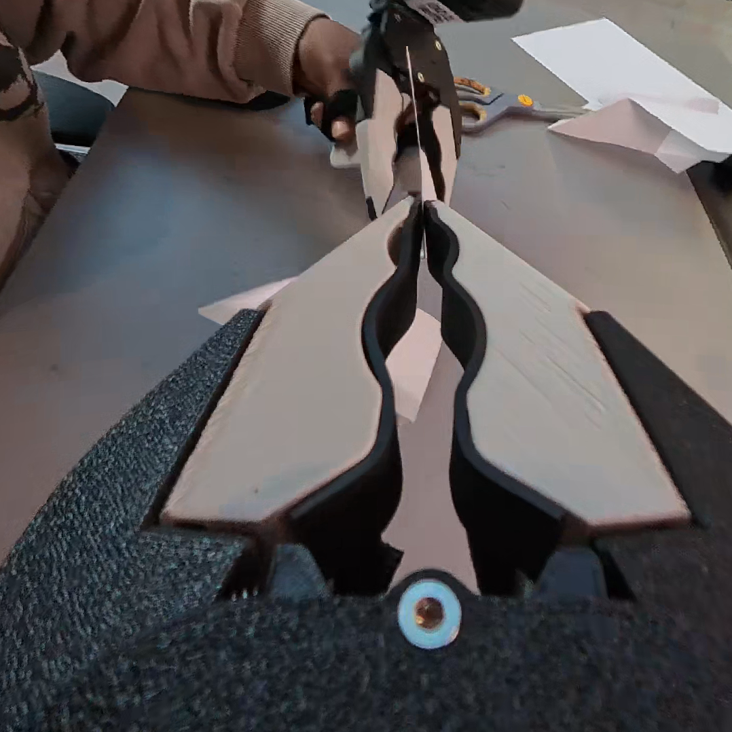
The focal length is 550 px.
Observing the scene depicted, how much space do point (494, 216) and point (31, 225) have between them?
0.355 metres

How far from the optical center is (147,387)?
35.1 centimetres

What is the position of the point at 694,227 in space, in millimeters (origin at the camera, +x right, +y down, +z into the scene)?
(336, -141, 504)

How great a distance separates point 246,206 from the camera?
16.87 inches

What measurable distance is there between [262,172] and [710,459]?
438mm

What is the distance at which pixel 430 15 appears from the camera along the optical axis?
0.356 m

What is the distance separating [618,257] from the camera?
468 millimetres

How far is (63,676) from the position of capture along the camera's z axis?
6.1cm

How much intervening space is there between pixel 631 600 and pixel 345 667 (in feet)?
0.098

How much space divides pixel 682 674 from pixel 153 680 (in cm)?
4.6

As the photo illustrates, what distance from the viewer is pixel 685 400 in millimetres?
77

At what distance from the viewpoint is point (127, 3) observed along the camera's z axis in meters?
0.400

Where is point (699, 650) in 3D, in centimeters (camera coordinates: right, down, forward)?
(3.0, 2.5, 5.2)

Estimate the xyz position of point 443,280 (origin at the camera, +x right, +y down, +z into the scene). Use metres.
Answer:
(0.018, -0.020, 0.124)

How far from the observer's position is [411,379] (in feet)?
1.240

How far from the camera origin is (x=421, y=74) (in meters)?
0.362
